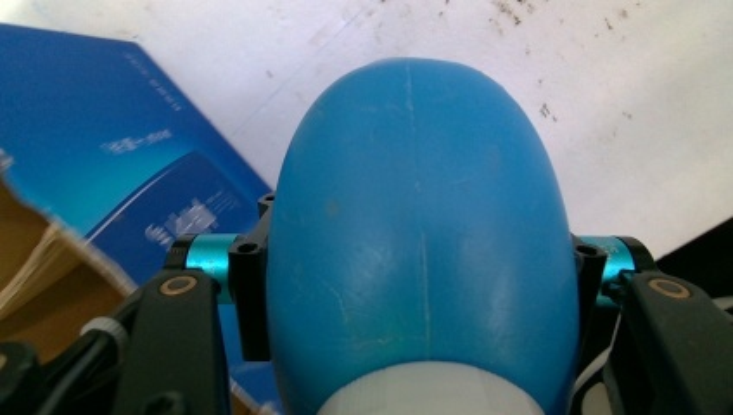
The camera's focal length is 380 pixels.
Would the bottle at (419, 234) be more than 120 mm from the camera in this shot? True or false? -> False
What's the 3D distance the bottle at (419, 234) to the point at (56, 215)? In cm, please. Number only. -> 13.8
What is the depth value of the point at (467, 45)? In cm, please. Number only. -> 25.8
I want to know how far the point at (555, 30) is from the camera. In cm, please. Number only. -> 25.3
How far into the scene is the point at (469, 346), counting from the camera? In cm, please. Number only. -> 6.1
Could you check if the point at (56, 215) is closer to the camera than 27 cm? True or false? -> True
